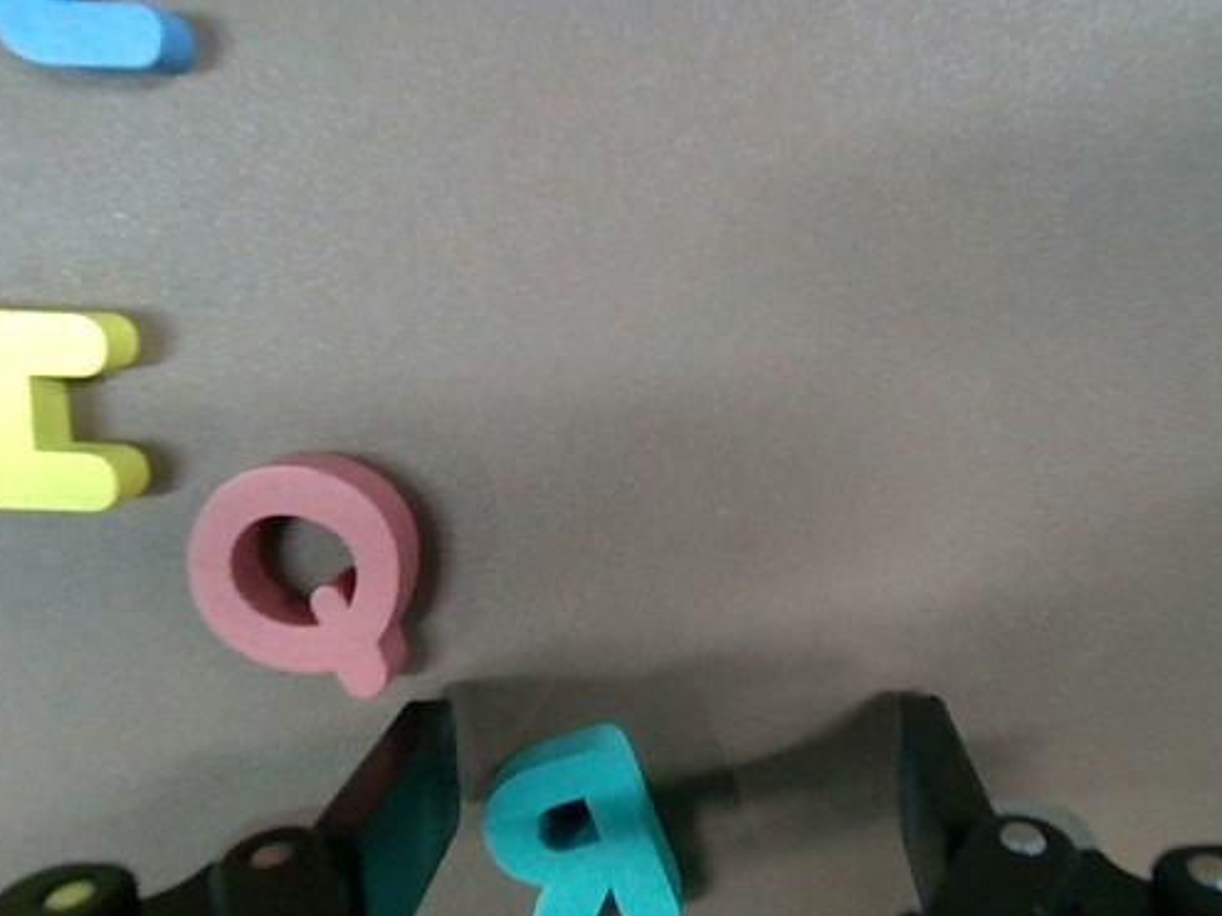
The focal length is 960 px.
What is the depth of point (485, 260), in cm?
13.9
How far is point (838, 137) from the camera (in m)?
0.136
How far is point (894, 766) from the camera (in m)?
0.153
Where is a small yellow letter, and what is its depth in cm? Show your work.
Pixel: (18, 356)
Opposite edges: (45, 312), (45, 509)
Size in pixels = 509 - 312 = 197 px
Actual size ~ 2.9 cm
Depth = focal length * actual size / size in pixels = 960 * 2.9 / 197 = 14.1 cm
